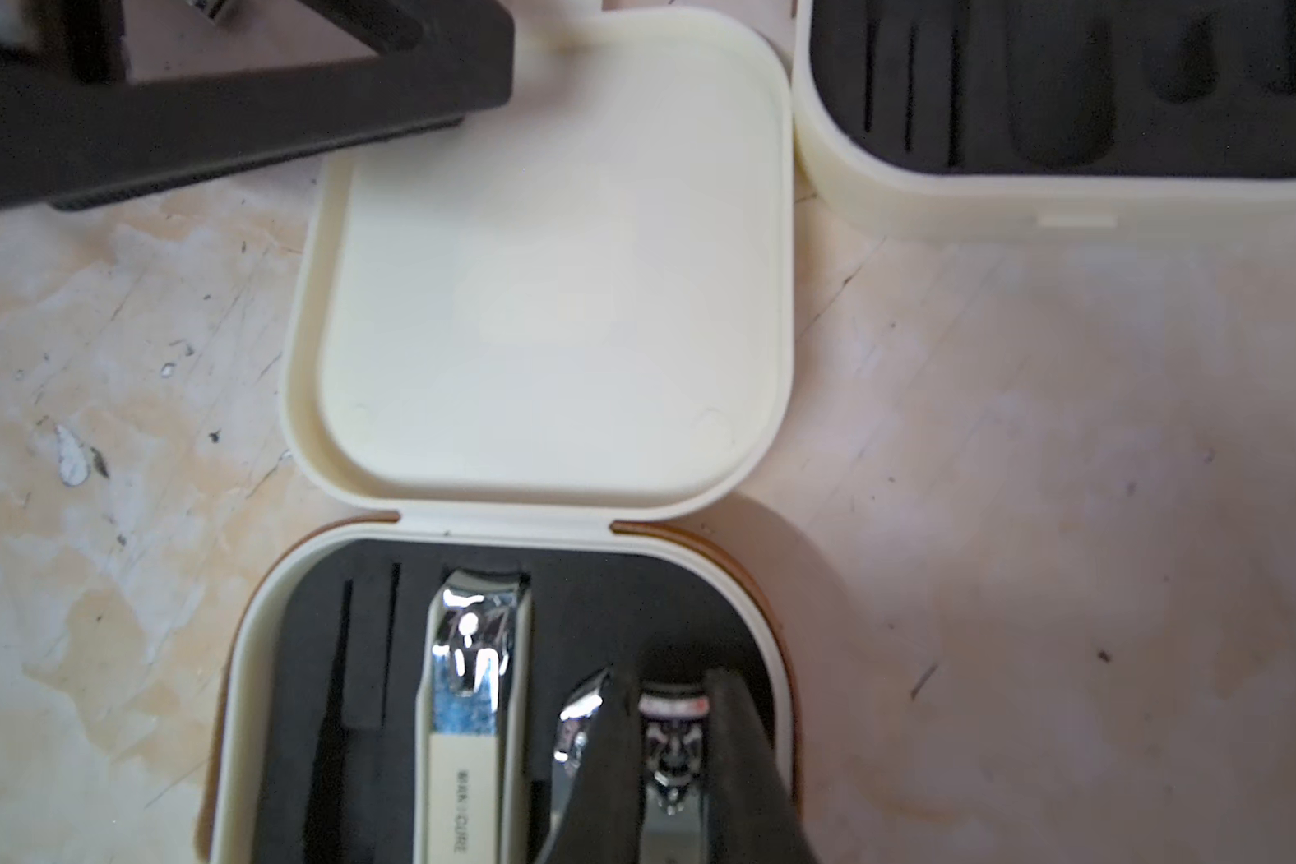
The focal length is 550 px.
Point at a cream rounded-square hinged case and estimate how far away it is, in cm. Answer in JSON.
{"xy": [540, 345], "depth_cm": 12.1}
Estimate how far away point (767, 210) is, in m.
0.12
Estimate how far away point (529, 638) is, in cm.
10.6
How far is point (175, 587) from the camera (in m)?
0.13
